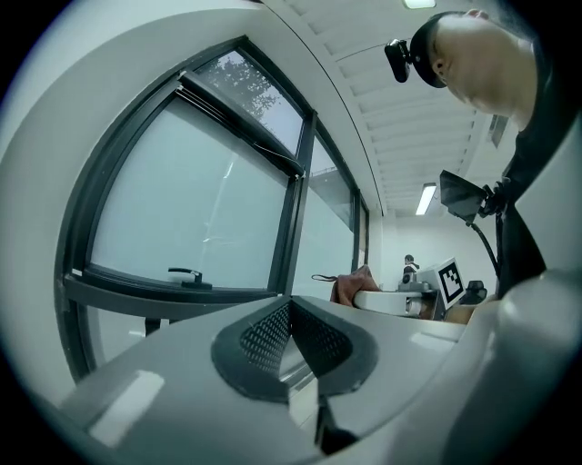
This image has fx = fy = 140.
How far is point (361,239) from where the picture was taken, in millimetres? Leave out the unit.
2522
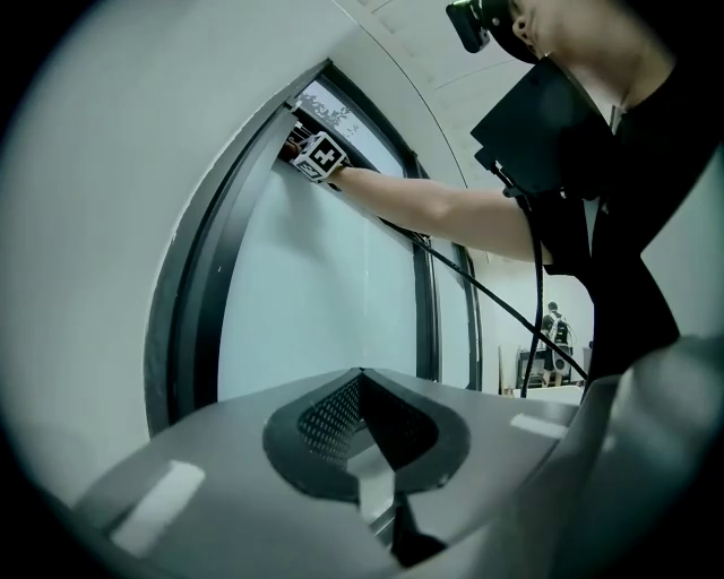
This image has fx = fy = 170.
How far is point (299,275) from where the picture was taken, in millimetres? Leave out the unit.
405
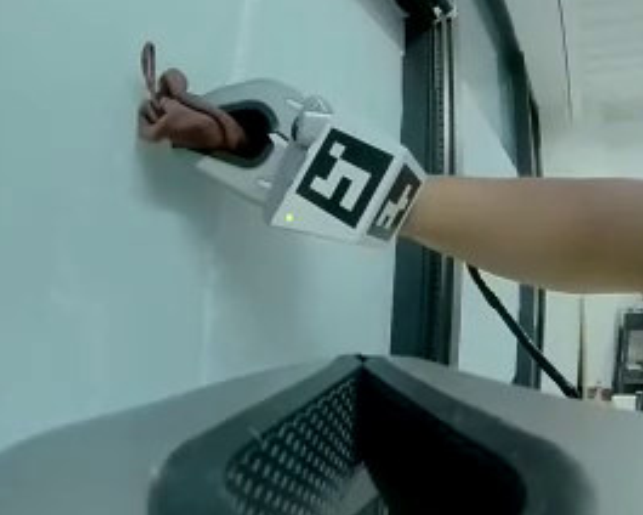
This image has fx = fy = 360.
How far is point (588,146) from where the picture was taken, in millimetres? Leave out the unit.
2819
